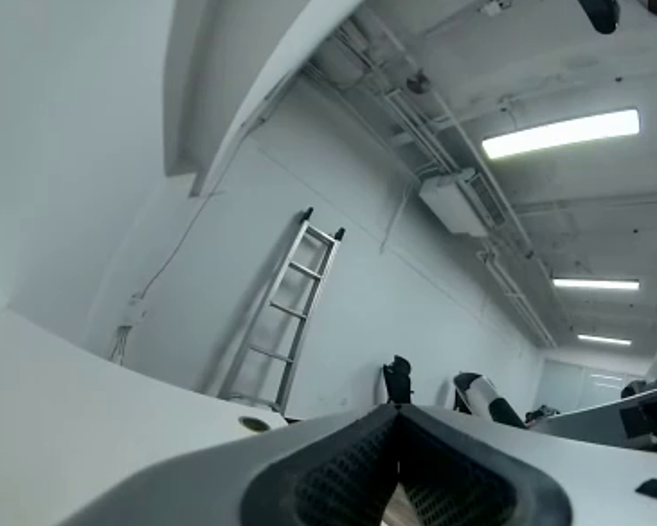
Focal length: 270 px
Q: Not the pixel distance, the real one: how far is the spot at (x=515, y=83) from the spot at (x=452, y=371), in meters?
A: 3.833 m.
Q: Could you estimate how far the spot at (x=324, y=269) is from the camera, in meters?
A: 2.391 m.
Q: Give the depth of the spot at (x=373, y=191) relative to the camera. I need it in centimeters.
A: 294.5 cm.
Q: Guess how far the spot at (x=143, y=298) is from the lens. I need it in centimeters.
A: 176.7 cm.
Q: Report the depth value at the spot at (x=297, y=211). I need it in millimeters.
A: 2520 mm.
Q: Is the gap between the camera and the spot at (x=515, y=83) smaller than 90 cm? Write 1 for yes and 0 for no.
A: 0
